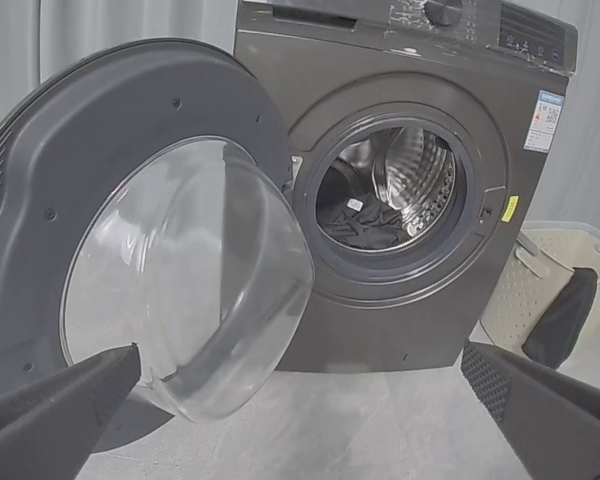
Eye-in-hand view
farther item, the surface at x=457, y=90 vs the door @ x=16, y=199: the surface at x=457, y=90
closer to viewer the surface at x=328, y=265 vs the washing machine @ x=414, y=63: the washing machine @ x=414, y=63
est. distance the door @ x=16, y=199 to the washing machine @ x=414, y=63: 51 centimeters
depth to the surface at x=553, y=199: 128 centimeters
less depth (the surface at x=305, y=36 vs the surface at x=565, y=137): the surface at x=305, y=36
